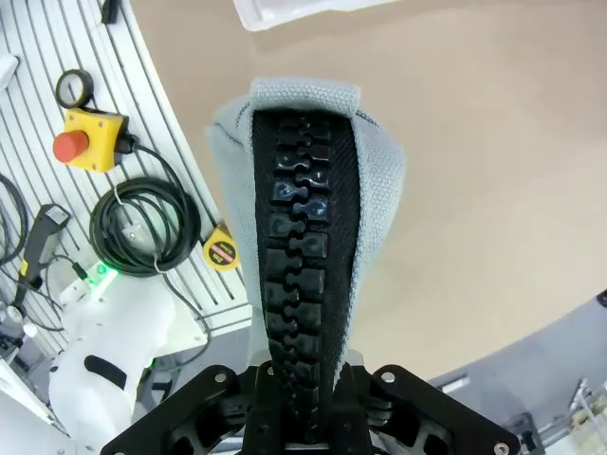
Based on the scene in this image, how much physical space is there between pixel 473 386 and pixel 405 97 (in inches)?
87.57

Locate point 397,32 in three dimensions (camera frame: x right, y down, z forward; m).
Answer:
(0.087, -0.187, 0.273)

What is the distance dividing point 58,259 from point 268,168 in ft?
1.886

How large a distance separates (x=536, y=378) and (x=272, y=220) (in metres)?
2.826

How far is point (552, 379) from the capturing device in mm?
2054

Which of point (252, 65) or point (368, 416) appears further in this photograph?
point (252, 65)

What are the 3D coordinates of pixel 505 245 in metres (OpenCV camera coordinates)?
(0.251, 0.013, 0.378)

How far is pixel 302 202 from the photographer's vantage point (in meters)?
0.070

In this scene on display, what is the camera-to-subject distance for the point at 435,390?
3.56 inches

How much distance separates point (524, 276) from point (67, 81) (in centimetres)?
68.4

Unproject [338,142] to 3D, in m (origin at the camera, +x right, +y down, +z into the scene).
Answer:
(0.008, -0.021, 0.076)

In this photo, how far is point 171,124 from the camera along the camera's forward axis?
1.406 feet

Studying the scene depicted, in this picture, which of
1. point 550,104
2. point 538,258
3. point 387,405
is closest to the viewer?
point 387,405

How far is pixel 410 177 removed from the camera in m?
0.335

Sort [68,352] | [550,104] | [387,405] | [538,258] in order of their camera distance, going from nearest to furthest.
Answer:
[387,405], [550,104], [68,352], [538,258]

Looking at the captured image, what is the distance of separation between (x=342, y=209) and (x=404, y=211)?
0.296 metres

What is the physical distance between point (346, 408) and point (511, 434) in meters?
0.046

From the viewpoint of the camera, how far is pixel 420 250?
37.2 centimetres

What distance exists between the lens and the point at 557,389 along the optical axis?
6.983 ft

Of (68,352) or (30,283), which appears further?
(30,283)

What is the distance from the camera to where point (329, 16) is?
265mm

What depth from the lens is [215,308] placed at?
55.1 centimetres

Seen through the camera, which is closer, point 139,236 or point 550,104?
point 550,104
